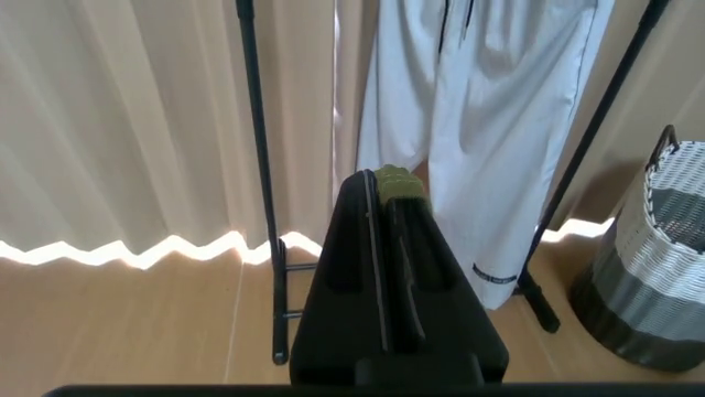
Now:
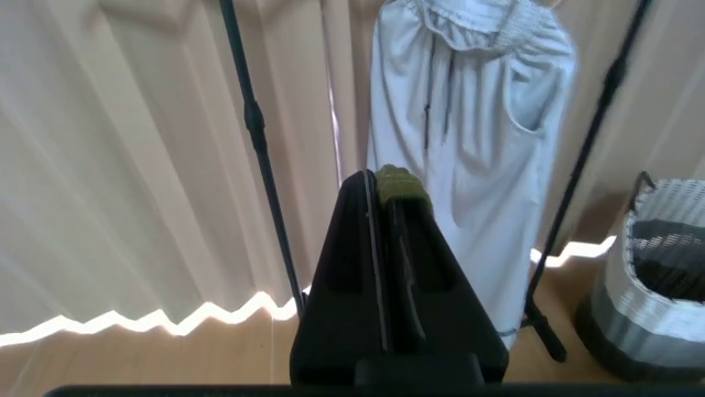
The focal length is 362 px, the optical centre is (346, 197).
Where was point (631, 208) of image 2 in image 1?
[653, 163]
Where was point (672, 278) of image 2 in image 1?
hidden
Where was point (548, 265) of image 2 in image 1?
[544, 239]
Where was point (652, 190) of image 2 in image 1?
[675, 150]
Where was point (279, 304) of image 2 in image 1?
[251, 246]
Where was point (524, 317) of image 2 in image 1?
[517, 284]
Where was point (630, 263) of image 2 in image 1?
[651, 213]
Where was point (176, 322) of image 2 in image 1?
[137, 253]
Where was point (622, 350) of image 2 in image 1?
[624, 319]
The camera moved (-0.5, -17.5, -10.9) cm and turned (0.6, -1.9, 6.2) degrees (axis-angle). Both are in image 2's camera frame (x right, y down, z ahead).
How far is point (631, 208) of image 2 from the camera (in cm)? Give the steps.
Same point in image 1: (653, 163)
Lens distortion: too large to triangulate
Depth by eye: about 90.2 cm
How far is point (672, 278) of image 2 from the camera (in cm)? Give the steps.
Same point in image 1: hidden, so can't triangulate
Depth by eye: about 115.0 cm
